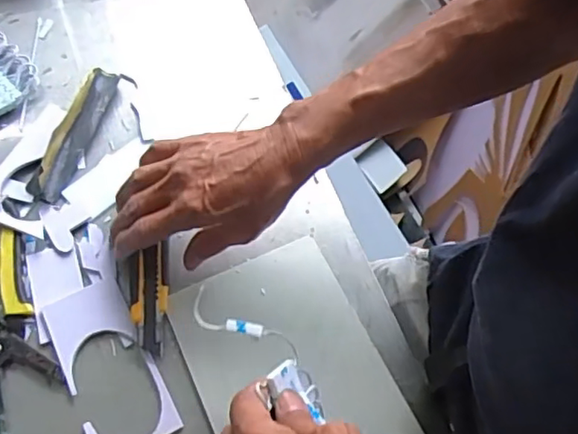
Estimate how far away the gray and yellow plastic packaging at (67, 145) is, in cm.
52.8
